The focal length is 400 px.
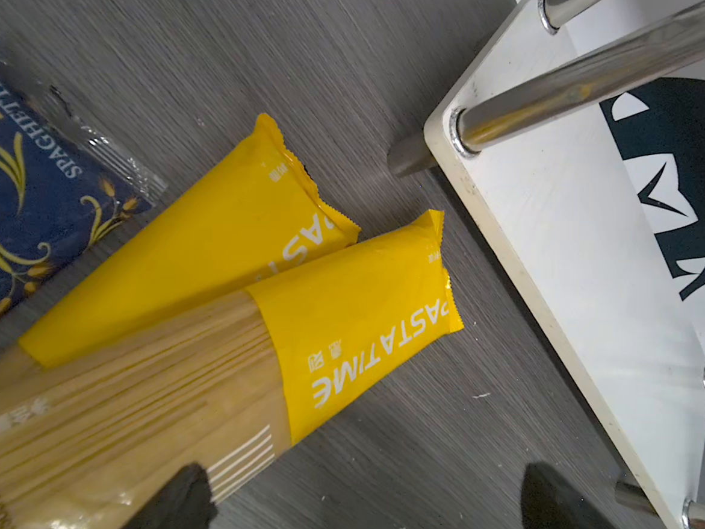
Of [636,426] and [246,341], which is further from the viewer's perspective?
[636,426]

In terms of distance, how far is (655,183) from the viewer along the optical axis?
52.2 centimetres

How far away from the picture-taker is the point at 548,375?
39.7cm

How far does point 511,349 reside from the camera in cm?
36.4

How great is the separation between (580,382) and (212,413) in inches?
11.49

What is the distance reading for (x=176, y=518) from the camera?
8.1cm

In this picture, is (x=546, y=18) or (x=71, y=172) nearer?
(x=71, y=172)

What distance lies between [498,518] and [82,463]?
31.7cm

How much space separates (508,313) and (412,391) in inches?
5.23

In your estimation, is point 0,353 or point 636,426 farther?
point 636,426

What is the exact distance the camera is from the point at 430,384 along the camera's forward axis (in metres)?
0.30

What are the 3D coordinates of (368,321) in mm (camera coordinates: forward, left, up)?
(230, -10, -30)

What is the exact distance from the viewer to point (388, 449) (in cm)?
27.2

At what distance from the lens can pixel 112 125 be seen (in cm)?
19.1

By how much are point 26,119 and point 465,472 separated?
0.33 m

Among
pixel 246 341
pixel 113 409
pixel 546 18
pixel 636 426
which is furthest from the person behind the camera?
pixel 636 426

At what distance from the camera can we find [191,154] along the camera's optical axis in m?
0.21

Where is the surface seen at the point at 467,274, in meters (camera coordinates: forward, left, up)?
(0.337, -0.097, -0.007)

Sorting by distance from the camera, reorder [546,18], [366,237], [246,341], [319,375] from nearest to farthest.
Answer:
[246,341] < [319,375] < [366,237] < [546,18]

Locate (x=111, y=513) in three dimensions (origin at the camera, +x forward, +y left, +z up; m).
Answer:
(0.144, 0.085, -0.082)

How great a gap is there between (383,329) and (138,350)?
12.9 centimetres

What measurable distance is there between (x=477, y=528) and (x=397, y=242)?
228 mm

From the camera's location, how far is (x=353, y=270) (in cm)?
22.9
